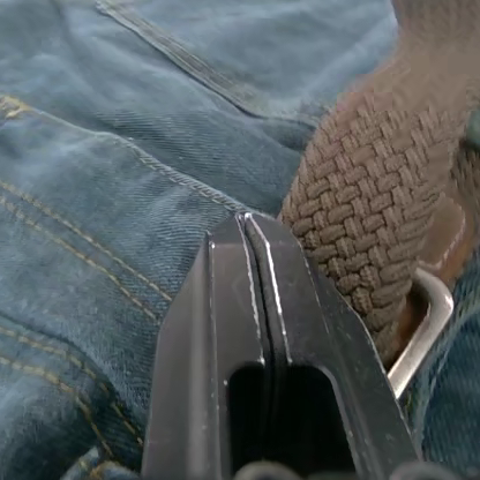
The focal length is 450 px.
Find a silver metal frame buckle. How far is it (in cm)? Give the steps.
Location: (440, 300)
Edges: (410, 381), (437, 278)
Size in the image = √((437 - 410)² + (381 - 278)²) = 106 px
Actual size ≈ 2.2 cm
Depth = focal length · actual size / size in the image = 450 · 2.2 / 106 = 9.3 cm
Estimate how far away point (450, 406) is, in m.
0.09
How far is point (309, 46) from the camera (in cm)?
21.6
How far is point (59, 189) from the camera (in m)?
0.14
